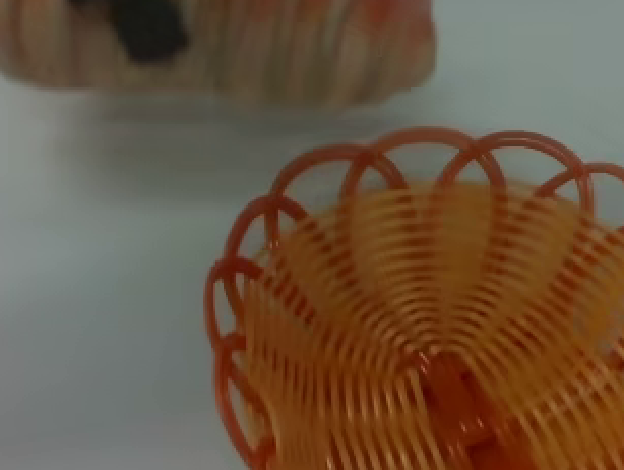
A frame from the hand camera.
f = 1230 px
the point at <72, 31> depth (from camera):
36.7 cm
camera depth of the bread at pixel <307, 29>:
36.7 cm
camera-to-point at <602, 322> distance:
31.2 cm
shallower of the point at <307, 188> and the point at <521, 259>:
the point at <521, 259>
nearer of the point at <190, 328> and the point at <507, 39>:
the point at <190, 328>
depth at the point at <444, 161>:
40.7 cm
